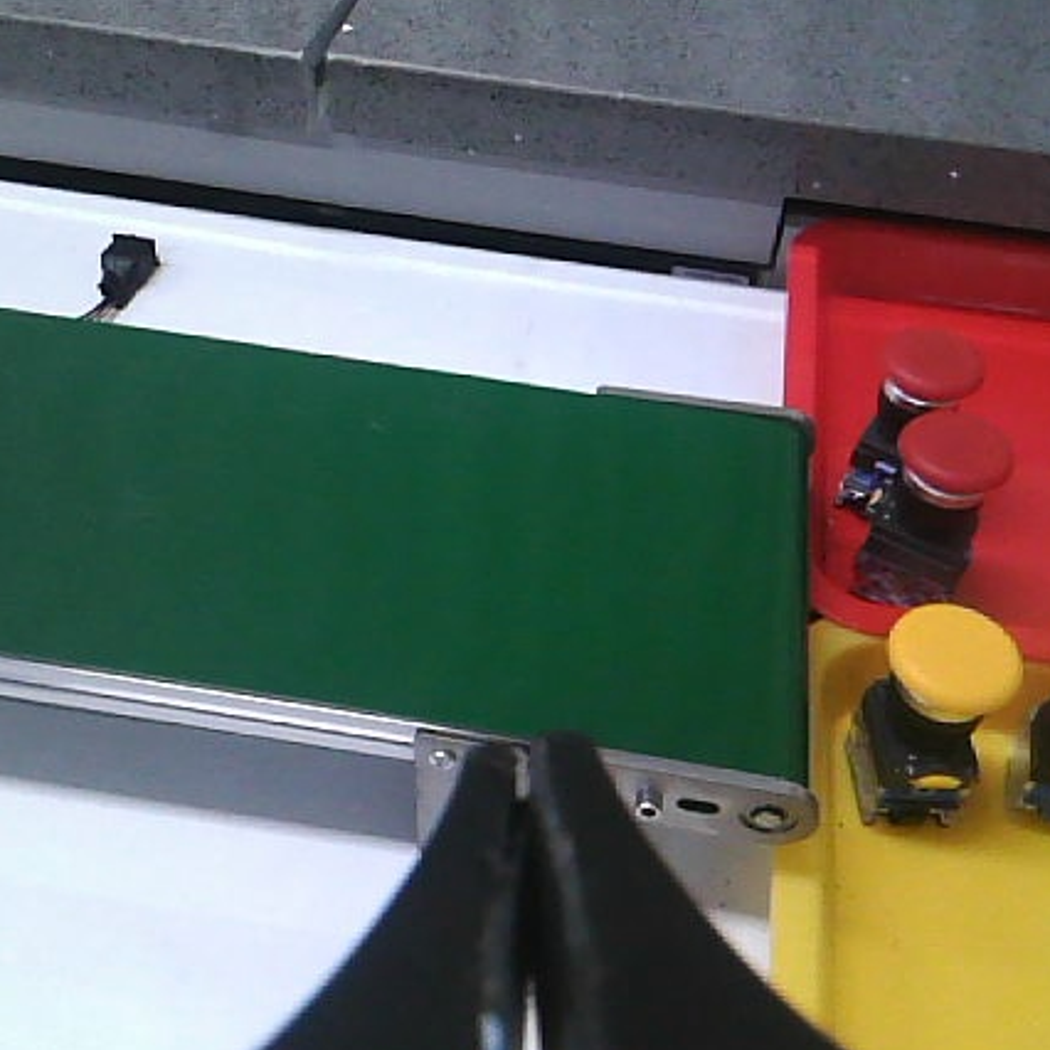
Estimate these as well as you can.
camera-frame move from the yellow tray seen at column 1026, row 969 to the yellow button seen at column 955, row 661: 26 mm left, 94 mm up and 14 mm back
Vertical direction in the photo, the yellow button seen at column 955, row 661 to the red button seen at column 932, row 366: up.
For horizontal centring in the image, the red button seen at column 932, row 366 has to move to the left.
